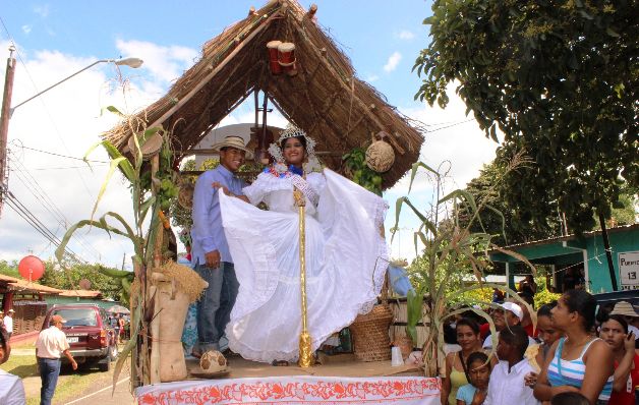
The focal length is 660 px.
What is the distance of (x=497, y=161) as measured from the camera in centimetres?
826

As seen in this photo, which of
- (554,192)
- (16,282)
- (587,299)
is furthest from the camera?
(16,282)

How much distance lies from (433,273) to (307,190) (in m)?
1.77

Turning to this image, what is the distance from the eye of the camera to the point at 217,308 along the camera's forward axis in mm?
5133

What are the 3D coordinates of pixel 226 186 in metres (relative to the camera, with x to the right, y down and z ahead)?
(-0.77, -0.13, 5.50)

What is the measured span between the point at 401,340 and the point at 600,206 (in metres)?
4.06

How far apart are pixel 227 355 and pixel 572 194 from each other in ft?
14.6

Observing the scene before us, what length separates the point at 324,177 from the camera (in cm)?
564

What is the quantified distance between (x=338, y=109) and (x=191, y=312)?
225cm

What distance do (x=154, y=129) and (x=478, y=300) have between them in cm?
227

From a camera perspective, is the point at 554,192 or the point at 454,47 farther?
the point at 554,192

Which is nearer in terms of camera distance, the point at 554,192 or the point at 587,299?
the point at 587,299

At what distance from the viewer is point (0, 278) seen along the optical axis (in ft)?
74.9

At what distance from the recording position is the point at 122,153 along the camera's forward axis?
4801 mm

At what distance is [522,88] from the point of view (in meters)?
5.90

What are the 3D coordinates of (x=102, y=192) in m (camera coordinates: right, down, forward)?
(-1.20, -0.05, 3.67)

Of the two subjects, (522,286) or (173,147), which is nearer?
(173,147)

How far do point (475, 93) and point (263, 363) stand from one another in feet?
10.8

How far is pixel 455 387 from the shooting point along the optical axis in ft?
15.8

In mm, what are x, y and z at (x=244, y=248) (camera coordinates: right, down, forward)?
(-567, 351, 5039)

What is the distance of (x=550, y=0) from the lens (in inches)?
221

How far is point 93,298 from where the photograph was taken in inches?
1713

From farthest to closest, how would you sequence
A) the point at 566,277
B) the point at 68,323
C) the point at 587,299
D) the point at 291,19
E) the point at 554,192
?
the point at 68,323
the point at 566,277
the point at 554,192
the point at 291,19
the point at 587,299
